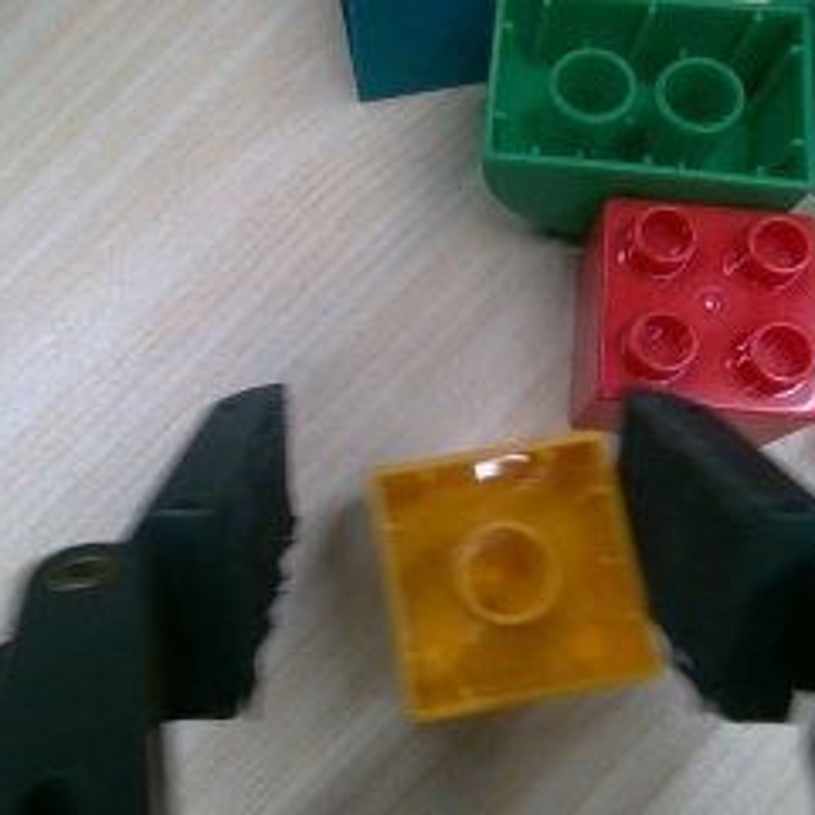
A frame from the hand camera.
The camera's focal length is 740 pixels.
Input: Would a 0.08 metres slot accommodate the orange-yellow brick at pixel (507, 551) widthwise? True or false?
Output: True.
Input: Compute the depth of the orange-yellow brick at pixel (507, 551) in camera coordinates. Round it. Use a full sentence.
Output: The distance from the camera to the orange-yellow brick at pixel (507, 551) is 10 centimetres.
